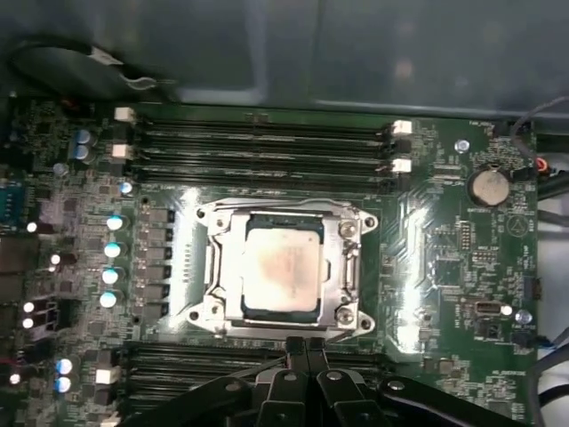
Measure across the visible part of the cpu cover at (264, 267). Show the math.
Physical size ≈ 8.3 cm
Edge pixels: (205, 266), (359, 271)
Apparent size = √((359 − 205)² + (271 − 266)²) = 154 px
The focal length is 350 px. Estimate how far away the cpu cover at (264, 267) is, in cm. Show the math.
Distance = focal length × physical size / apparent size = 350 × 8.3 / 154 = 18.9 cm
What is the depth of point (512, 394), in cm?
19.0
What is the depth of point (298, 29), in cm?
13.2
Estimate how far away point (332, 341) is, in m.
0.190
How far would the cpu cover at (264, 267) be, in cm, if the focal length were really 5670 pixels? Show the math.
Distance = focal length × physical size / apparent size = 5670 × 8.3 / 154 = 305.6 cm
